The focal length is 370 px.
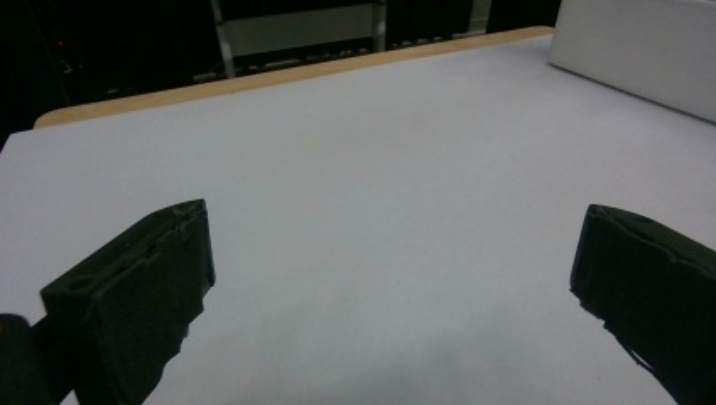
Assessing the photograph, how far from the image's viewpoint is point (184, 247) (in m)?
0.077

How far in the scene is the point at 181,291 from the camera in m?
0.076

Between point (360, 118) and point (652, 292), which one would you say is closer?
point (652, 292)

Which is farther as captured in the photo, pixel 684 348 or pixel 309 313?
pixel 309 313

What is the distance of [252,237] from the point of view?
23.0cm

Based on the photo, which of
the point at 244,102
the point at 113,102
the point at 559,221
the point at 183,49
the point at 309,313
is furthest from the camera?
the point at 183,49

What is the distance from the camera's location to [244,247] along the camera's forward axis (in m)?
0.223

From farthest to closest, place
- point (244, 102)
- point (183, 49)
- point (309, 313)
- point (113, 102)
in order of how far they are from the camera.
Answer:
point (183, 49)
point (113, 102)
point (244, 102)
point (309, 313)

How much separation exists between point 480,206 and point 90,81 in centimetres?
185.6

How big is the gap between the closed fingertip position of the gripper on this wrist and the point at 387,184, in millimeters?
160

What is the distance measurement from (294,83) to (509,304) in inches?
13.09

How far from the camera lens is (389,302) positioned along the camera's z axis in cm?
19.3

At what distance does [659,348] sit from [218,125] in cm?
34.6

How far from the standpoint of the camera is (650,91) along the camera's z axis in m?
0.372

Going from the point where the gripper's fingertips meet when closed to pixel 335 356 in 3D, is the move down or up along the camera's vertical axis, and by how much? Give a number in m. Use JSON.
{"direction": "down", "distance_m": 0.064}

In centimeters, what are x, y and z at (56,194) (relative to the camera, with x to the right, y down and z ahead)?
(-21.8, -0.6, 26.2)

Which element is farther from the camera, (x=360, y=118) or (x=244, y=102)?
(x=244, y=102)

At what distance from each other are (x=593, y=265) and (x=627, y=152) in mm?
288

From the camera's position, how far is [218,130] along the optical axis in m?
0.334

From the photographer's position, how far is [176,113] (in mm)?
360

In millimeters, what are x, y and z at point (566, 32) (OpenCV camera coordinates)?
(243, -199, 424)

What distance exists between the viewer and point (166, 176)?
27.9cm

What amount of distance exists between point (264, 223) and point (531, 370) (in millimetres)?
170

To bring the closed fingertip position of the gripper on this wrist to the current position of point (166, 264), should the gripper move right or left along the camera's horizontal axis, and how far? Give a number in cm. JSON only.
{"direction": "left", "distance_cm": 4.7}

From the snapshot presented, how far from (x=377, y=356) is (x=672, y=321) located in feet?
0.411

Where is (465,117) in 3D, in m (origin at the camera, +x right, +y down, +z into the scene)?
(0.103, -0.083, 0.353)

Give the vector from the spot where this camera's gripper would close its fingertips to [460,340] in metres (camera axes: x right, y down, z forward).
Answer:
(0.040, 0.059, 0.063)
